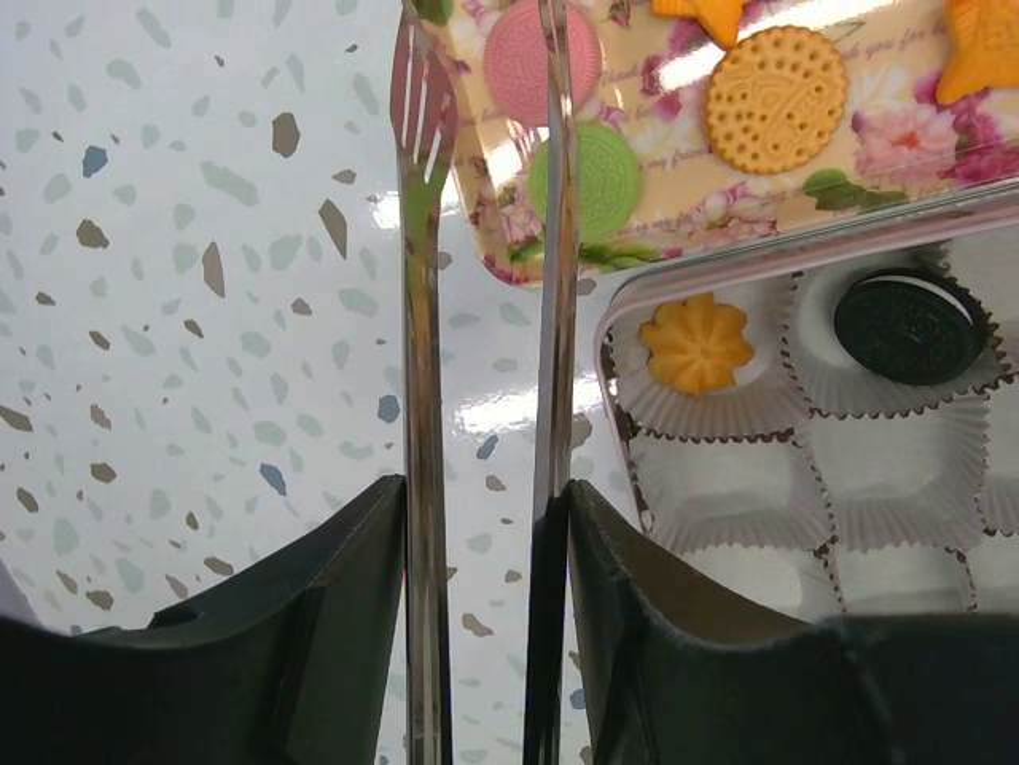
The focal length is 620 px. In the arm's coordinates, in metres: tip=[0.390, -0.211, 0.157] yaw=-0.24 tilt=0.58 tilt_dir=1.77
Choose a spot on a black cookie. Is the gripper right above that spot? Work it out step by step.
Black cookie: pixel (911, 325)
Spot straight below the gripper: (580, 346)
Offset right in the picture ≈ 0.119 m
Offset up in the picture ≈ 0.025 m
Picture right, in the arm's axes = (cos(yaw), sin(yaw)) = (cos(-0.24), sin(-0.24)) = (0.971, -0.238)
Picture up, in the arm's axes = (-sin(yaw), cos(yaw)) = (0.238, 0.971)
Move = offset right × picture right + offset up × picture up = 0.119 × (0.971, -0.238) + 0.025 × (0.238, 0.971) = (0.121, -0.004) m
New position = tip + move = (0.390, -0.211) + (0.121, -0.004) = (0.511, -0.215) m
Length of the move = √(0.121² + (-0.004)²) = 0.121 m
Lined up (within 0.02 m)? 0.121 ≥ 0.02, so no
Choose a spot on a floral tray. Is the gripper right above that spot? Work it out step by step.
Floral tray: pixel (900, 150)
Spot straight below the gripper: (580, 346)
Offset right in the picture ≈ 0.113 m
Offset up in the picture ≈ 0.083 m
Picture right, in the arm's axes = (cos(yaw), sin(yaw)) = (cos(-0.24), sin(-0.24)) = (0.971, -0.238)
Picture up, in the arm's axes = (-sin(yaw), cos(yaw)) = (0.238, 0.971)
Move = offset right × picture right + offset up × picture up = 0.113 × (0.971, -0.238) + 0.083 × (0.238, 0.971) = (0.129, 0.054) m
New position = tip + move = (0.390, -0.211) + (0.129, 0.054) = (0.519, -0.157) m
Length of the move = √(0.129² + 0.054²) = 0.140 m
Lined up (within 0.02 m)? 0.140 ≥ 0.02, so no
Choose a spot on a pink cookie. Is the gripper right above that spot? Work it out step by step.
Pink cookie: pixel (515, 47)
Spot straight below the gripper: (580, 346)
Offset right in the picture ≈ -0.029 m
Offset up in the picture ≈ 0.119 m
Picture right, in the arm's axes = (cos(yaw), sin(yaw)) = (cos(-0.24), sin(-0.24)) = (0.971, -0.238)
Picture up, in the arm's axes = (-sin(yaw), cos(yaw)) = (0.238, 0.971)
Move = offset right × picture right + offset up × picture up = -0.029 × (0.971, -0.238) + 0.119 × (0.238, 0.971) = (0.000, 0.122) m
New position = tip + move = (0.390, -0.211) + (0.000, 0.122) = (0.390, -0.089) m
Length of the move = √(0.000² + 0.122²) = 0.122 m
Lined up (within 0.02 m)? 0.122 ≥ 0.02, so no
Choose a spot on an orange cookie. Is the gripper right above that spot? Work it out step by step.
Orange cookie: pixel (780, 86)
Spot straight below the gripper: (580, 346)
Offset right in the picture ≈ 0.068 m
Offset up in the picture ≈ 0.103 m
Picture right, in the arm's axes = (cos(yaw), sin(yaw)) = (cos(-0.24), sin(-0.24)) = (0.971, -0.238)
Picture up, in the arm's axes = (-sin(yaw), cos(yaw)) = (0.238, 0.971)
Move = offset right × picture right + offset up × picture up = 0.068 × (0.971, -0.238) + 0.103 × (0.238, 0.971) = (0.091, 0.084) m
New position = tip + move = (0.390, -0.211) + (0.091, 0.084) = (0.481, -0.127) m
Length of the move = √(0.091² + 0.084²) = 0.124 m
Lined up (within 0.02 m)? 0.124 ≥ 0.02, so no
